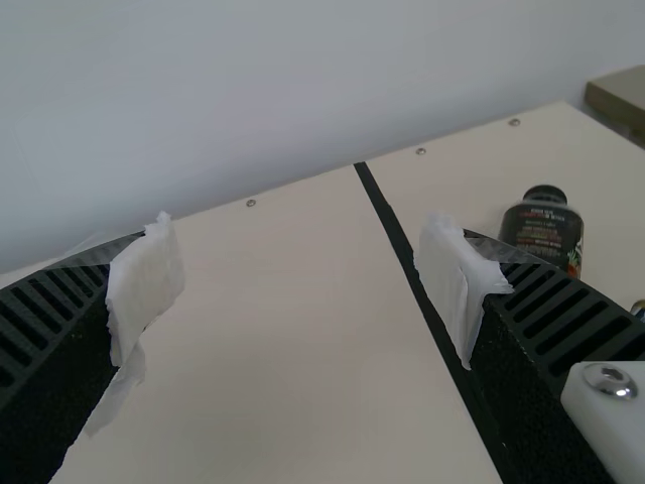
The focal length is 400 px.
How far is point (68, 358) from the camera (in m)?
0.074
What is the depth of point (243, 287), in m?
0.457
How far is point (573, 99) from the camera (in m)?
0.633
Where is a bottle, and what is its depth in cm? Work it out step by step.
Pixel: (540, 226)
Edge pixels: (513, 206), (581, 240)
Apparent size = √((581 - 513)² + (240 - 206)²) = 76 px
Real size ≈ 6.2 cm
Depth = focal length × real size / apparent size = 400 × 6.2 / 76 = 32.6 cm
